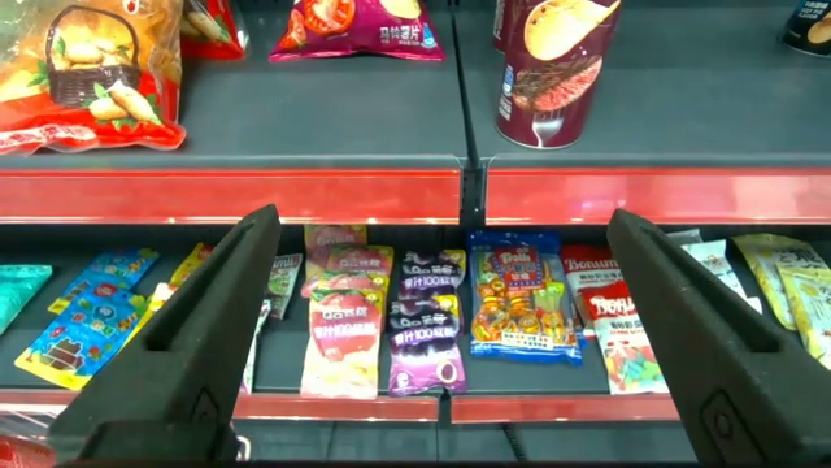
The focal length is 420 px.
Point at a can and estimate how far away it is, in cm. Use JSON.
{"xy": [561, 30], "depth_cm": 24.8}
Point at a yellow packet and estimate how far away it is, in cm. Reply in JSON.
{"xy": [771, 251], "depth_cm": 75.6}
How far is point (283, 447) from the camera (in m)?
0.938
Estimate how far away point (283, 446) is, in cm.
94.2
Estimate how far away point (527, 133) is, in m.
0.299
